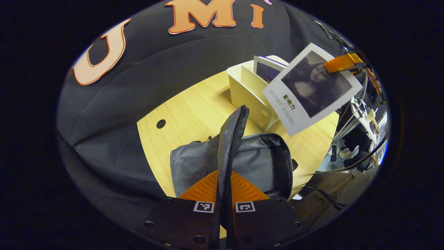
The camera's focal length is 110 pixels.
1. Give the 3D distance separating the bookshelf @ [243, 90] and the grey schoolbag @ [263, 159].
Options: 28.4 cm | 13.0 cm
28.4 cm
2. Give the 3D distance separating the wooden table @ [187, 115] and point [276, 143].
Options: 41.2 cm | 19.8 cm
41.2 cm
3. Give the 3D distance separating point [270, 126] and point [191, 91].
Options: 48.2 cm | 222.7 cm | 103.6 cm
48.2 cm
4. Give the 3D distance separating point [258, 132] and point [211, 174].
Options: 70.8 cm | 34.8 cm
34.8 cm
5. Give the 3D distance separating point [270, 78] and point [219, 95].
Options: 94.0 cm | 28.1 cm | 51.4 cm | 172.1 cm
28.1 cm
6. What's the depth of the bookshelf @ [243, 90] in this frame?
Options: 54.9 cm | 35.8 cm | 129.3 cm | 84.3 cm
35.8 cm
